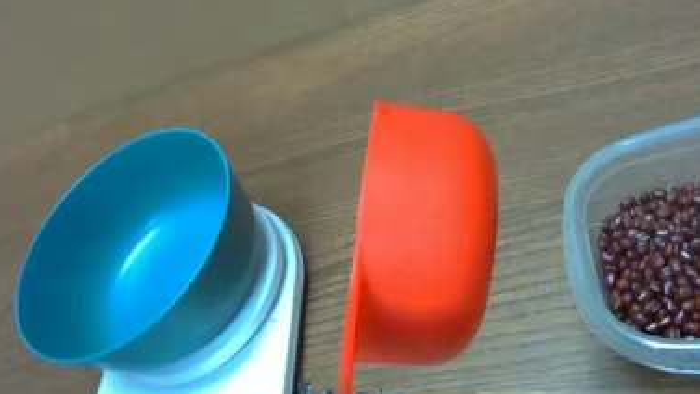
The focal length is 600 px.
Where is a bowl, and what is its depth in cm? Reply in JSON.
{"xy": [138, 270], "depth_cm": 44.5}
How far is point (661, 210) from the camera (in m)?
0.299
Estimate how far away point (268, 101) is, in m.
0.571
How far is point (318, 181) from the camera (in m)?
0.480
